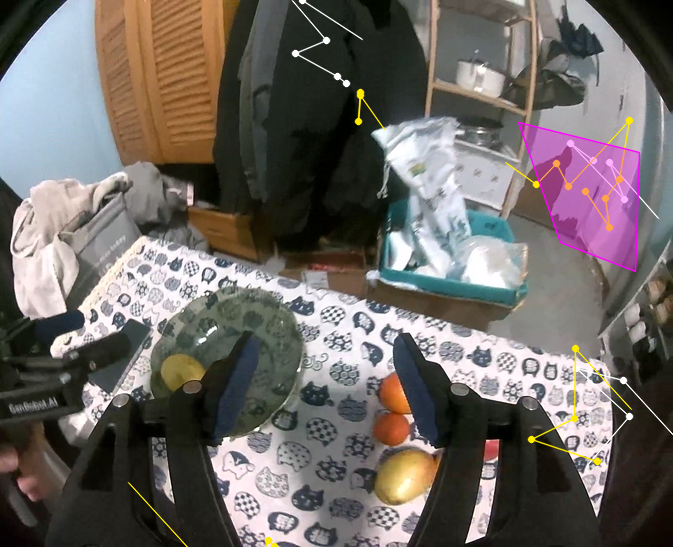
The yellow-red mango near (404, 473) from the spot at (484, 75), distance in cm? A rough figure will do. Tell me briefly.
roughly 84 cm
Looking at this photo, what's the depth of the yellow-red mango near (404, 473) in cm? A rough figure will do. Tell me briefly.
Around 20 cm.
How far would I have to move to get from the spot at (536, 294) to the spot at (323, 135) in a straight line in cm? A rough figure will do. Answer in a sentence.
It comes to 112 cm.
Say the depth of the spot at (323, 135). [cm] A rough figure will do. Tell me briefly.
About 48 cm from the camera.
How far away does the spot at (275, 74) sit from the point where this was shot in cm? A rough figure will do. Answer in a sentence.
The spot at (275, 74) sits about 41 cm away.
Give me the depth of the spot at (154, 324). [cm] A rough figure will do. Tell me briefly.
41 cm or so.
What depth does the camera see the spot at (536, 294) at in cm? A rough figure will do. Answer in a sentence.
The spot at (536, 294) sits about 90 cm away.
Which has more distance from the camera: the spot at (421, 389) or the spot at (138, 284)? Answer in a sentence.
The spot at (138, 284) sits farther back.
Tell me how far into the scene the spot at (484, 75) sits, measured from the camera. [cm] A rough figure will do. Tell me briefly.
Maybe 44 cm.
